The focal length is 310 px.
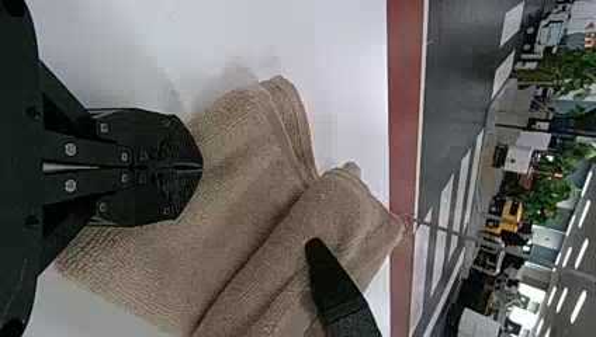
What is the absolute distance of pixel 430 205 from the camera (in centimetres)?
334.1

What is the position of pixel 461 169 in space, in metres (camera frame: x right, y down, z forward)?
(2.154, 0.026, 3.990)

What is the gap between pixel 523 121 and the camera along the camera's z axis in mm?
5618

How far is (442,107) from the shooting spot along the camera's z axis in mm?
2939

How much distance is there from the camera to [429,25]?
237.7cm

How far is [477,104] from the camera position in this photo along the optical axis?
389.3 cm

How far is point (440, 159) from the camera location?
3259 millimetres

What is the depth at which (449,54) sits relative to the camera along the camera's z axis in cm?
278.9

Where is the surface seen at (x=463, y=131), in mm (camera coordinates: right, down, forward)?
(1989, -434, 3650)

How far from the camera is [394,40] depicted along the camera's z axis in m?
2.10

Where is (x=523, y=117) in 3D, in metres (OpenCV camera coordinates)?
(4.210, -0.936, 5.631)

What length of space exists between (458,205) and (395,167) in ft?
7.77

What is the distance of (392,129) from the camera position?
92.34 inches
